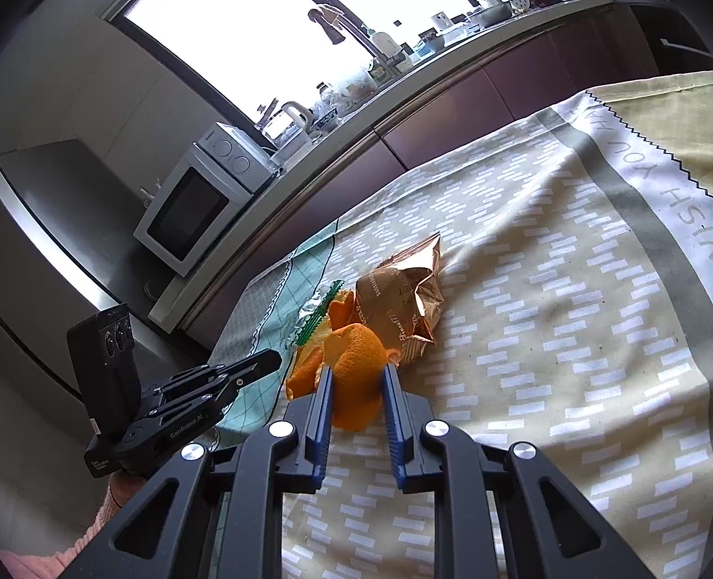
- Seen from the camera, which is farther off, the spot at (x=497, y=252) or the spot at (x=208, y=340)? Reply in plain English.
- Seen from the camera, of the spot at (x=497, y=252) and the spot at (x=208, y=340) the further one is the spot at (x=208, y=340).
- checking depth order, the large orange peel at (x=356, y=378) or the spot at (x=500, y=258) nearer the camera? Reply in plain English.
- Between the large orange peel at (x=356, y=378) and the spot at (x=500, y=258), the one closer to the camera is the large orange peel at (x=356, y=378).
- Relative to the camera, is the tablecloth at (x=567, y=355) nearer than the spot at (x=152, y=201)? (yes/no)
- yes
